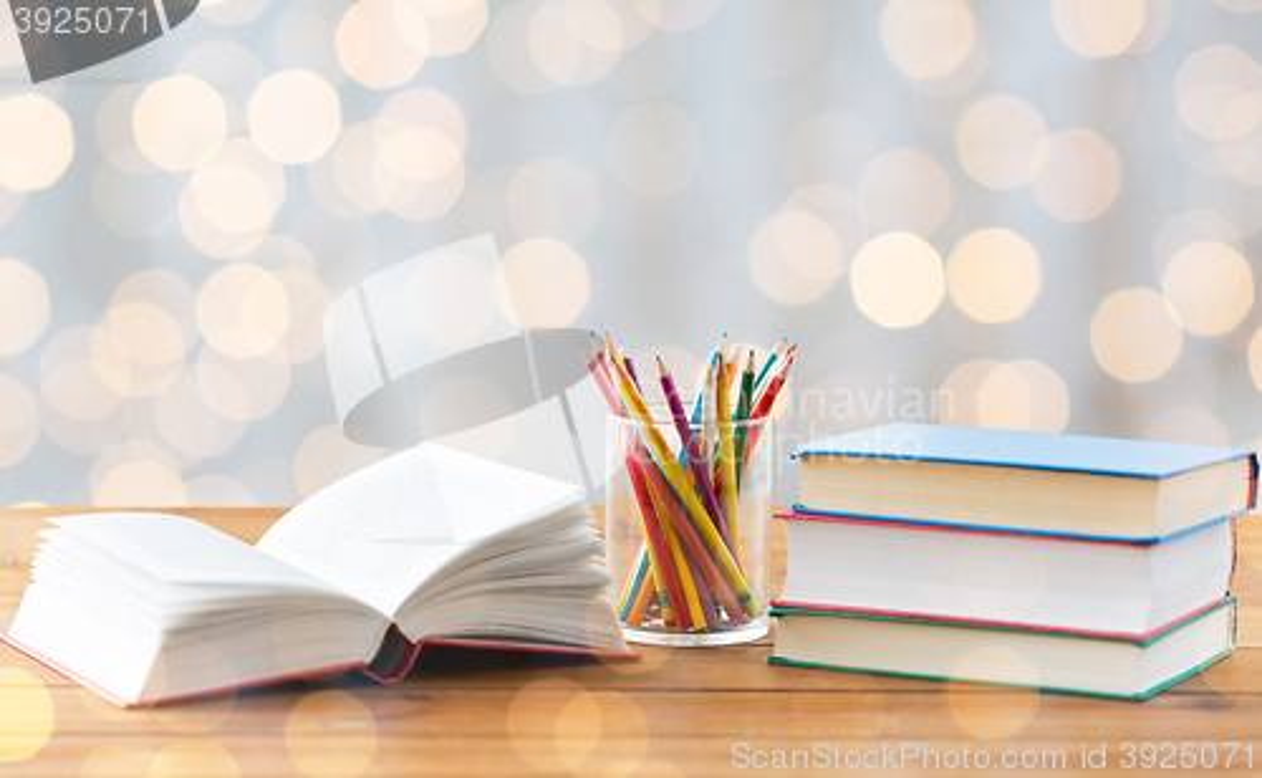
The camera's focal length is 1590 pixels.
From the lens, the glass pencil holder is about 0.733 meters away.
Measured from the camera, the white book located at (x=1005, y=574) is 0.685 meters away.
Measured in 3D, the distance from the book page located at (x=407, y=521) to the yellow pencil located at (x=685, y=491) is 0.135 meters.
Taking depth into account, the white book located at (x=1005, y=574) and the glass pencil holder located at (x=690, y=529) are 0.143 meters apart.
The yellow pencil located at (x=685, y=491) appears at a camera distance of 0.737 meters.
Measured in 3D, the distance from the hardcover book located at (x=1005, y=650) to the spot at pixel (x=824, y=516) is 0.097 meters.
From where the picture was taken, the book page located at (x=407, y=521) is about 0.762 meters away.
